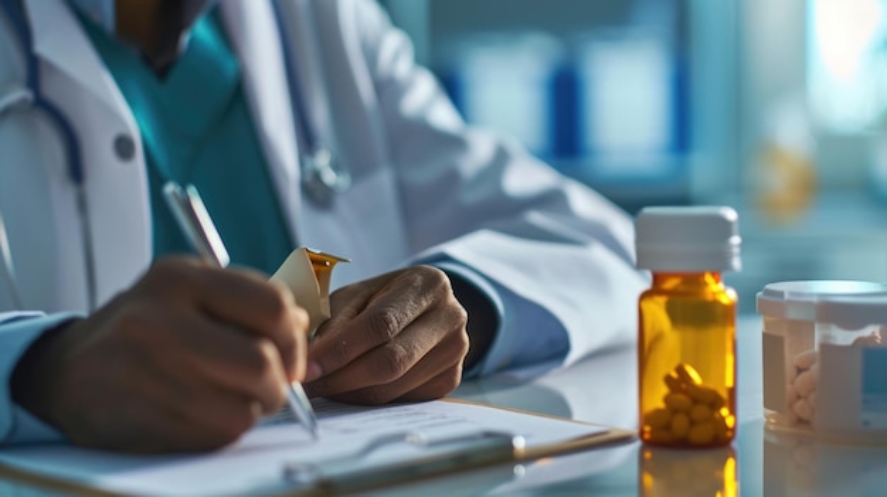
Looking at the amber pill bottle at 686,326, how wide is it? 3.9 centimetres.
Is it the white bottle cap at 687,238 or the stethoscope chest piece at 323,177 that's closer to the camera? The white bottle cap.
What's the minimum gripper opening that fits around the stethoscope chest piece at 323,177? 3.7 centimetres.
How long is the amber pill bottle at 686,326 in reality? 9.8 centimetres.
